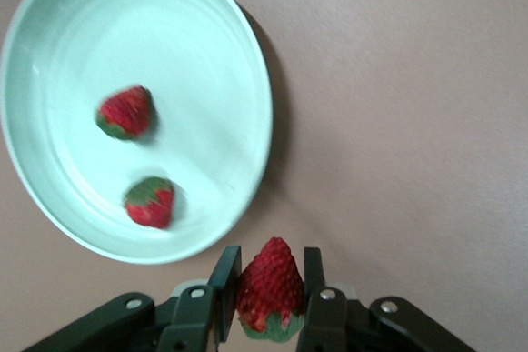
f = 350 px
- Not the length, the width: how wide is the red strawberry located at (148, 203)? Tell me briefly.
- 1.1 in wide.
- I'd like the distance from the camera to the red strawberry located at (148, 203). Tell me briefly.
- Close to 8.6 in.
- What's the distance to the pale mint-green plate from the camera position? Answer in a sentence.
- It's roughly 9.2 in from the lens.
